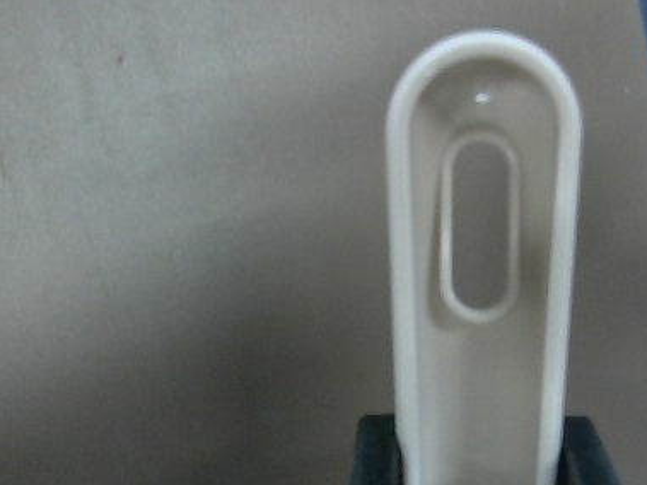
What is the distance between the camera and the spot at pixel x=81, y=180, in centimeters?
22.4 cm
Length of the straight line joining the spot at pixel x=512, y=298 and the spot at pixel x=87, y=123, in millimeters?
127 mm
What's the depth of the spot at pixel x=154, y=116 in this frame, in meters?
0.219 m
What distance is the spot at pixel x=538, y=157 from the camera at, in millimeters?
147 mm
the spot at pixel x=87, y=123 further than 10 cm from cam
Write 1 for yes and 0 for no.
1
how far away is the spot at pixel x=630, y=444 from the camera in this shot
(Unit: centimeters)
20.8 cm
